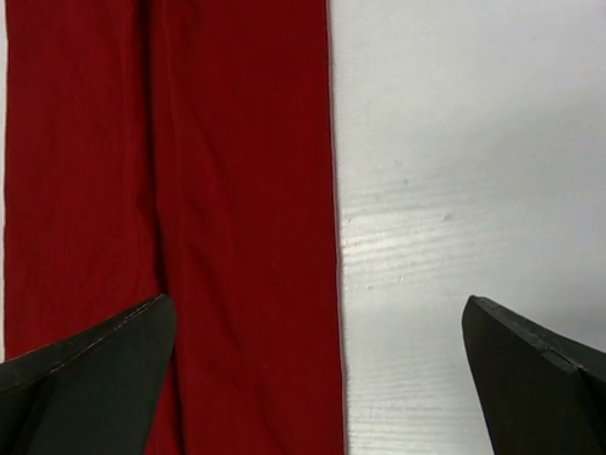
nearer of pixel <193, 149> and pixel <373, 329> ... pixel <373, 329>
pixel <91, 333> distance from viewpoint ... 0.110 m
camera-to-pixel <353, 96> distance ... 0.265 m
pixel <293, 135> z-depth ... 0.273 m
